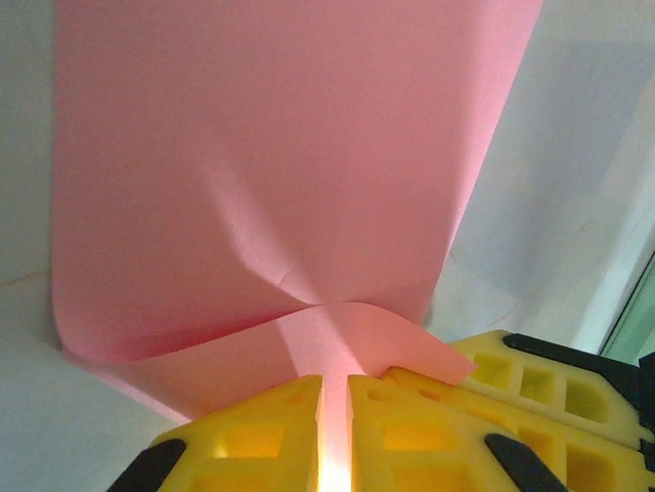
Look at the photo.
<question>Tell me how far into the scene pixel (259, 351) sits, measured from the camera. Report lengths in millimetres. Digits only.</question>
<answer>84</answer>
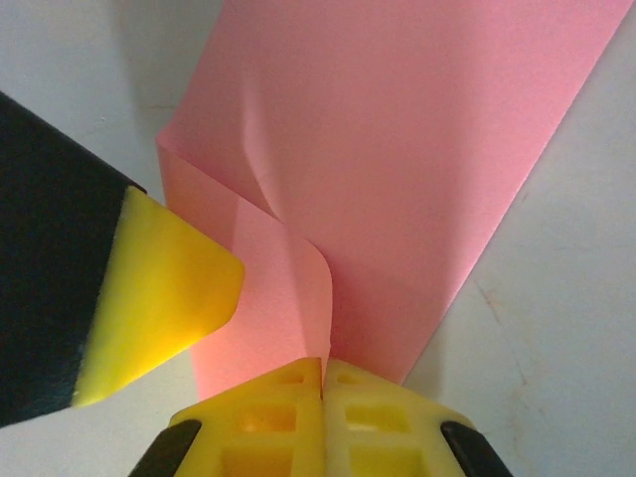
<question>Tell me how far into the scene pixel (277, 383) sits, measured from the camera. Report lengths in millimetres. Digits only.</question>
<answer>78</answer>
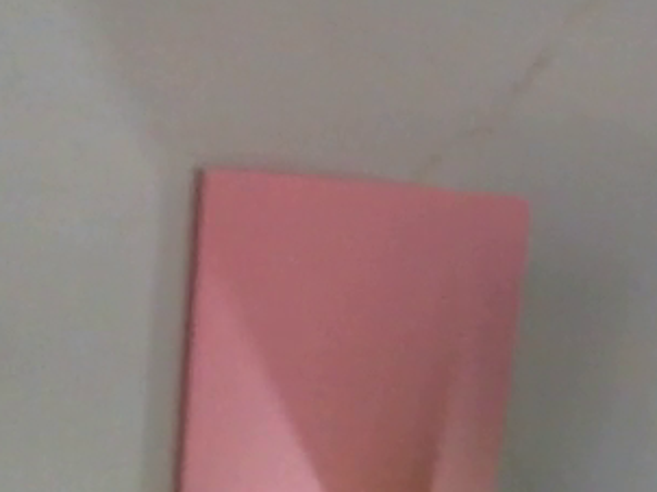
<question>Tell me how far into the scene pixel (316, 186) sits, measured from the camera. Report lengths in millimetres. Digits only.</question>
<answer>161</answer>
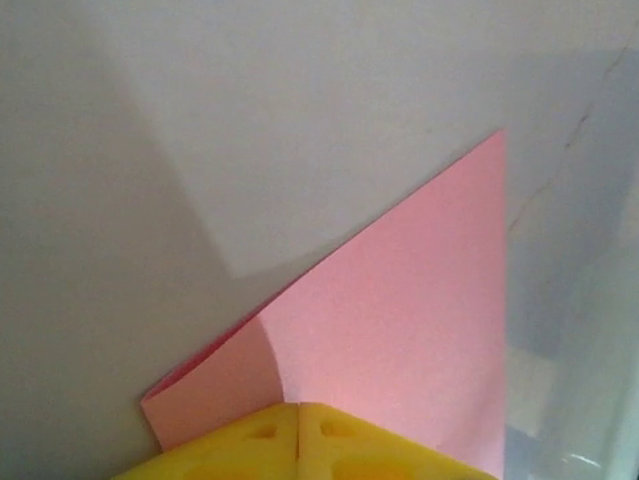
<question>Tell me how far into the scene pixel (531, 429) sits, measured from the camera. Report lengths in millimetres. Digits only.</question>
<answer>203</answer>
